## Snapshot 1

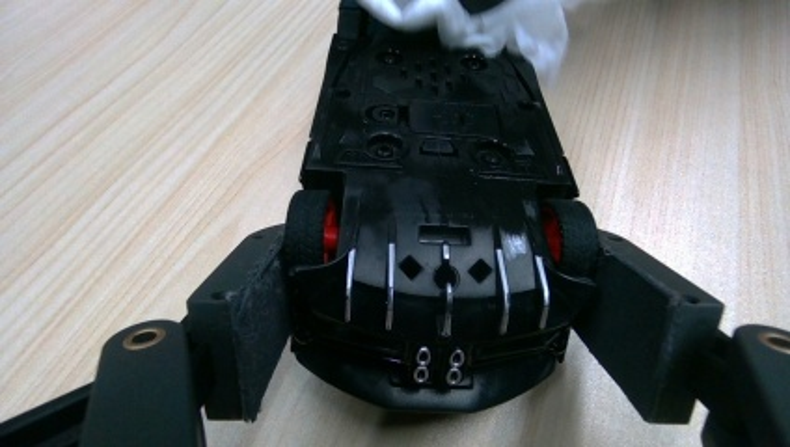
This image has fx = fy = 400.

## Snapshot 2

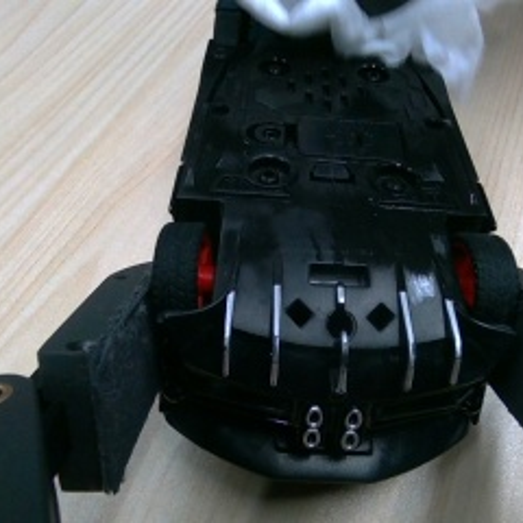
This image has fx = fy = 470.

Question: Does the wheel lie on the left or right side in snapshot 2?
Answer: right

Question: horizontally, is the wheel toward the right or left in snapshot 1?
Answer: right

